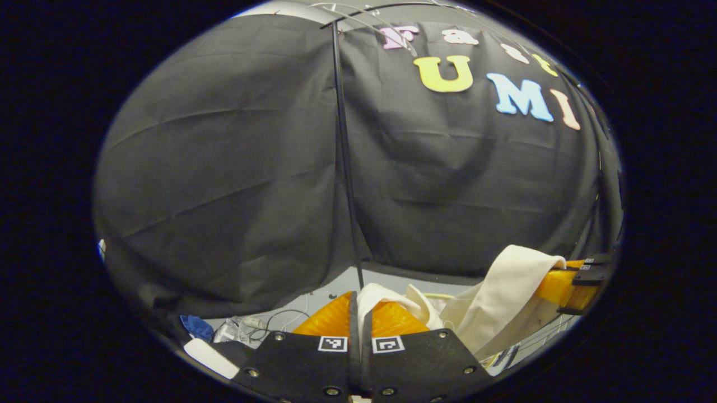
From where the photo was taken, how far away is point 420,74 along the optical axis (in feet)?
2.051

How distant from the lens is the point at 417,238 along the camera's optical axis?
2.875 ft

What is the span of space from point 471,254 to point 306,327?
3.075 feet

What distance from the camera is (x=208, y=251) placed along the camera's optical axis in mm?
498

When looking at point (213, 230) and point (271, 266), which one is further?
point (271, 266)

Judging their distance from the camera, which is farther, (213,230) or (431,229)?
(431,229)

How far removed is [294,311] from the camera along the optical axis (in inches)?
28.35

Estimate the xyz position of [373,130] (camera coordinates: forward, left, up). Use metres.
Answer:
(0.823, -0.079, 0.419)

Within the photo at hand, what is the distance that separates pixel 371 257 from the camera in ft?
3.458

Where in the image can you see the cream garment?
(504, 296)

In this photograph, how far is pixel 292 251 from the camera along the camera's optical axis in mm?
773

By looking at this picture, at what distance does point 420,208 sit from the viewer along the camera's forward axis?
0.825 m

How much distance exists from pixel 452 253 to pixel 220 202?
1.082m

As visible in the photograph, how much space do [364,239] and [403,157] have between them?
22.03 inches

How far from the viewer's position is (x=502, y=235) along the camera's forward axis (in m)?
0.644

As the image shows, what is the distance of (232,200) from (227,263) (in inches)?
12.20

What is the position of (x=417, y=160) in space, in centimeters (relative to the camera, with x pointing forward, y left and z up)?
(77.5, -27.9, 22.6)

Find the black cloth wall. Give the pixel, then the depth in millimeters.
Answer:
[224,179], 518 millimeters

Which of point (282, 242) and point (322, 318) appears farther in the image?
point (282, 242)
